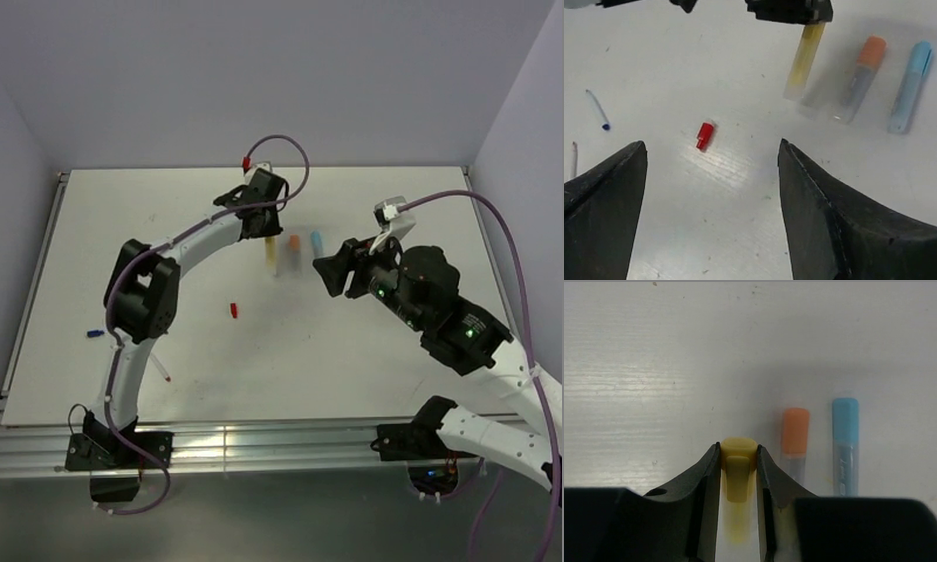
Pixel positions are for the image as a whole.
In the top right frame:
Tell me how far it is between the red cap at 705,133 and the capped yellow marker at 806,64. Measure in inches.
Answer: 6.1 inches
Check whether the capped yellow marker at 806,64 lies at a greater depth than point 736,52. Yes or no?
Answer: no
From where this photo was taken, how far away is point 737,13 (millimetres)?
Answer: 577 millimetres
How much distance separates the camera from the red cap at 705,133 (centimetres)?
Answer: 50.2 centimetres
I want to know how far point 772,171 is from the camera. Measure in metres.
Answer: 0.473 metres
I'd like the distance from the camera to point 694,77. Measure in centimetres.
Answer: 55.4 centimetres
